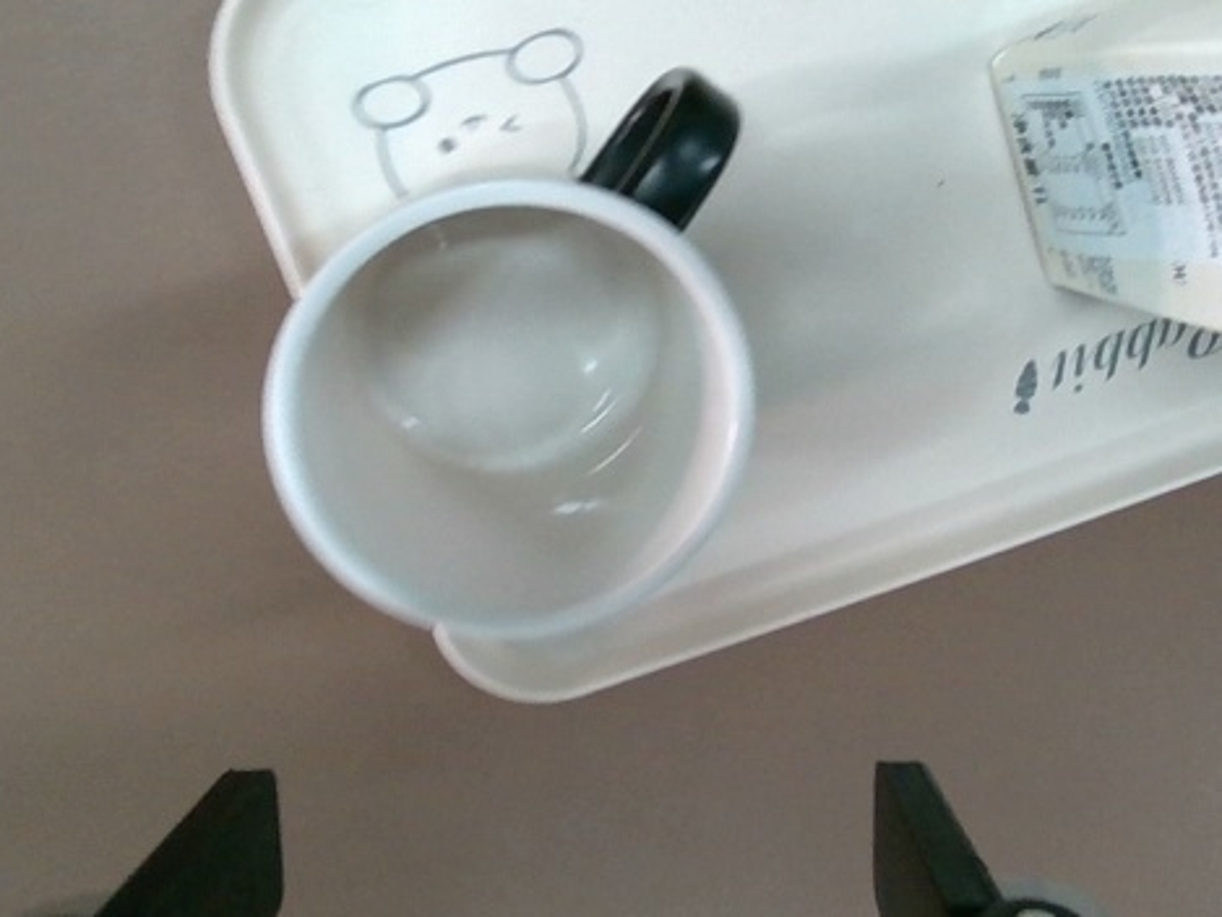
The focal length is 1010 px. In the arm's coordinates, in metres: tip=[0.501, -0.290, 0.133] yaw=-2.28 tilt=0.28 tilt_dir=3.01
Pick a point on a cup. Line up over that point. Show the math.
Cup: at (509, 410)
Going straight down, the gripper lands at: (556, 617)
Gap right in the image ≈ -0.006 m
Gap up in the image ≈ 0.019 m
Image right, in the arm's axes = (cos(yaw), sin(yaw)) = (cos(-2.28), sin(-2.28)) = (-0.651, -0.759)
Image up, in the arm's axes = (-sin(yaw), cos(yaw)) = (0.759, -0.651)
Move = gap right * image right + gap up * image up = -0.006 * (-0.651, -0.759) + 0.019 * (0.759, -0.651) = (0.018, -0.008) m
Goal = tip + move = (0.501, -0.290) + (0.018, -0.008) = (0.519, -0.298) m
Distance to move = sqrt(0.018^2 + (-0.008)^2) = 0.01970 m
Lined up before the move (within 0.02 m)? 0.01970 < 0.02, so yes
